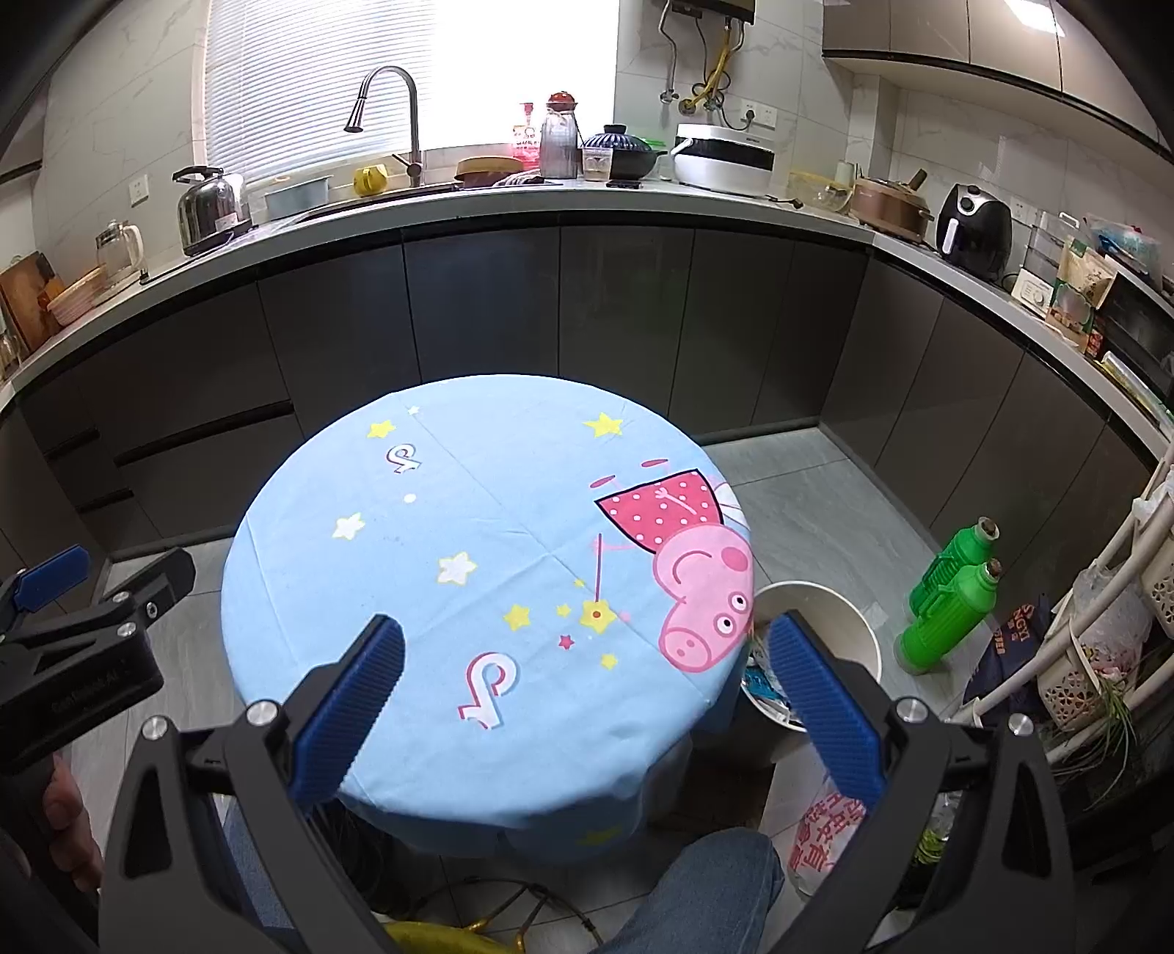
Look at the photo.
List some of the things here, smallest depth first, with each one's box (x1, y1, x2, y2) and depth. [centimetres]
1. blue tablecloth: [222, 375, 753, 860], 39.3 cm
2. green bottle: [894, 558, 1002, 675], 70.1 cm
3. green bottle: [908, 517, 999, 618], 77.1 cm
4. glass jar: [539, 92, 581, 180], 98.4 cm
5. white rice cooker: [671, 124, 775, 197], 98.6 cm
6. brown cooking pot: [849, 170, 933, 242], 102.0 cm

